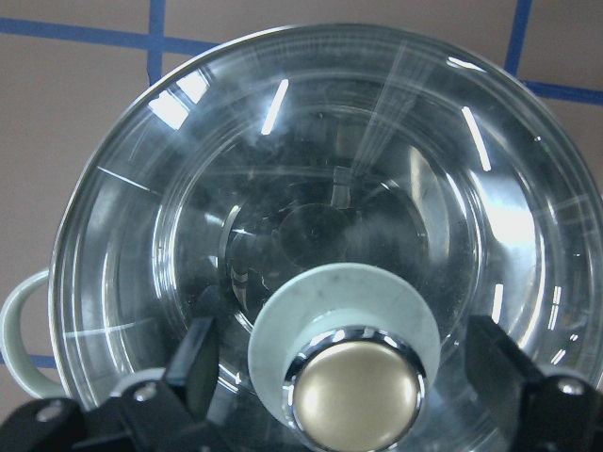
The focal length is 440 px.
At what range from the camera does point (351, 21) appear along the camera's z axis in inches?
11.58

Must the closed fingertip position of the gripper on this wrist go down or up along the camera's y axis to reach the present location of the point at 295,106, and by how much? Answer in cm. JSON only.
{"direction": "up", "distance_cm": 9.3}

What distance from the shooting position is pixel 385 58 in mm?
187

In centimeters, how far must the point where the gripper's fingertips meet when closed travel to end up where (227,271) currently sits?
10.9

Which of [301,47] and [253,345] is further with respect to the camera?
[301,47]

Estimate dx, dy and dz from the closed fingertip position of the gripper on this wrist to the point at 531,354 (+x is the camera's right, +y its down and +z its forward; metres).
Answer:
(0.091, 0.021, 0.043)

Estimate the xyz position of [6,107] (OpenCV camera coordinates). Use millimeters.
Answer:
(-204, -79, 295)

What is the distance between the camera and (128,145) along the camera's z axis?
0.18 metres

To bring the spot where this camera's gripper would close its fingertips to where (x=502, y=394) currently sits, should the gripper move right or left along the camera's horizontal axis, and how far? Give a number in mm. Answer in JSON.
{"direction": "right", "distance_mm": 41}

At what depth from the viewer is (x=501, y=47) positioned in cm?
30.0

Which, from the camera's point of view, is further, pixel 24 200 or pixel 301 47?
pixel 24 200

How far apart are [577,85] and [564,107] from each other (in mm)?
17

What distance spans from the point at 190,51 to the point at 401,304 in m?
0.23

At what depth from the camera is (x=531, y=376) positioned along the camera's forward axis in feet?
0.36

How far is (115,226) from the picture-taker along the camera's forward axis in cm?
19.1

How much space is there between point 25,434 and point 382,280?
111 millimetres

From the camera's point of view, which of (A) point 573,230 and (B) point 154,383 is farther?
(A) point 573,230

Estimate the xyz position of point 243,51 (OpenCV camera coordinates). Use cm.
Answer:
(-2.7, -7.1, 18.1)

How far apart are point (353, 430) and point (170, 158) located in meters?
0.14

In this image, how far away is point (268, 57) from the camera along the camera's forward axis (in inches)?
7.27

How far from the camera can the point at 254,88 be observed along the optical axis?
0.629 feet

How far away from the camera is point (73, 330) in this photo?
7.32 inches

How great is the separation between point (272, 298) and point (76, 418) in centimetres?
7.5

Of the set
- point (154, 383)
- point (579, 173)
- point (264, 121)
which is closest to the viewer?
point (154, 383)

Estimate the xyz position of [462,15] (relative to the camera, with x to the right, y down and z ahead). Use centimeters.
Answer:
(10.3, -14.1, 29.6)

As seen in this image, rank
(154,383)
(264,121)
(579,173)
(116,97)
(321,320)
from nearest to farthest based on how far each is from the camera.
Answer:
1. (154,383)
2. (321,320)
3. (579,173)
4. (264,121)
5. (116,97)
